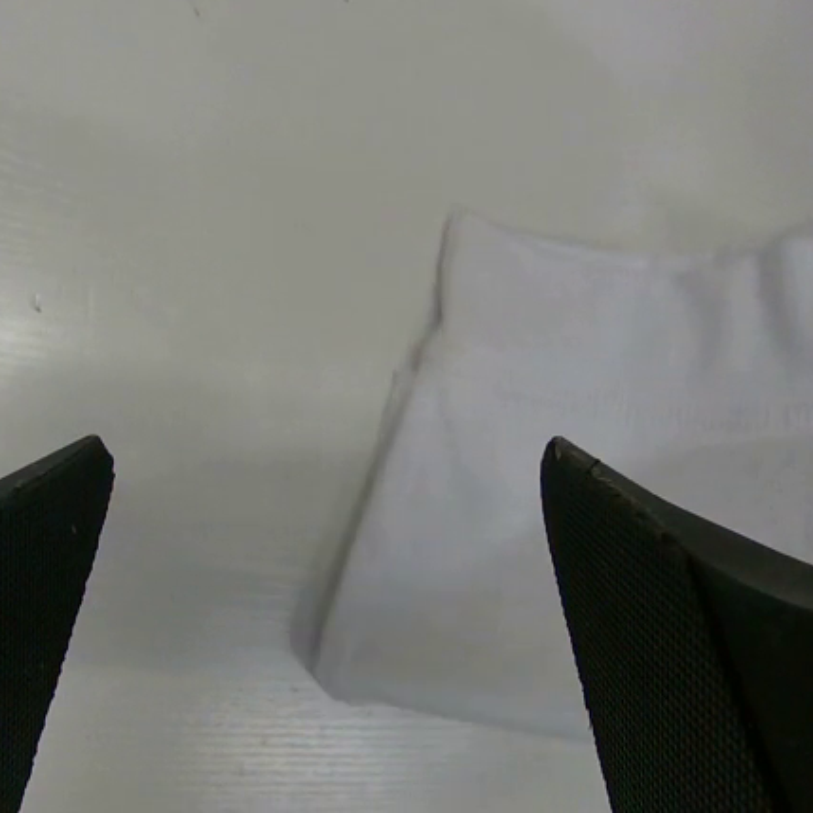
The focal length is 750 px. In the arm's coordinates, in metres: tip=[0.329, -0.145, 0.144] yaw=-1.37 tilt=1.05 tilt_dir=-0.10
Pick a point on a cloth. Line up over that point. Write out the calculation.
Cloth: at (777, 376)
Going straight down, the gripper lands at: (171, 441)
Error right in the picture ≈ 0.328 m
Error up in the picture ≈ 0.035 m
Picture right, in the arm's axes = (cos(yaw), sin(yaw)) = (cos(-1.37), sin(-1.37)) = (0.199, -0.980)
Picture up, in the arm's axes = (-sin(yaw), cos(yaw)) = (0.980, 0.199)
Move = error right × picture right + error up × picture up = 0.328 × (0.199, -0.980) + 0.035 × (0.980, 0.199) = (0.100, -0.314) m
Target = tip + move = (0.329, -0.145) + (0.100, -0.314) = (0.429, -0.459) m
Length of the move = √(0.100² + (-0.314)²) = 0.330 m
Lined up already (within 0.02 m)? 0.330 ≥ 0.02, so no
